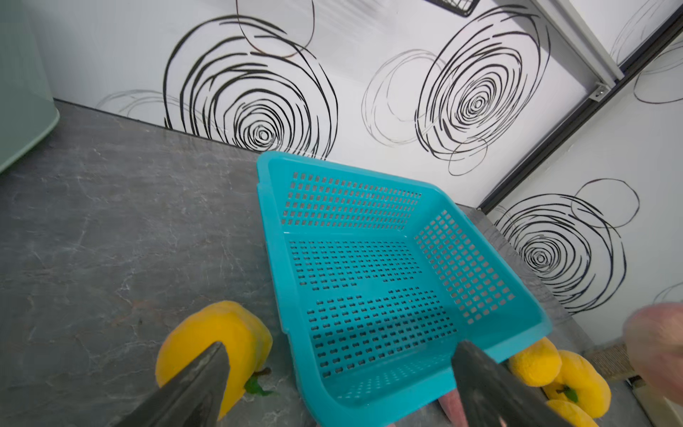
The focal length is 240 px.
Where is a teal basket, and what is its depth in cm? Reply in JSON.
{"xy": [392, 280], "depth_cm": 38.6}
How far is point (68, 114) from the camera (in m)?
0.323
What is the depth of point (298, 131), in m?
0.503
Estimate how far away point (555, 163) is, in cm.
69.8
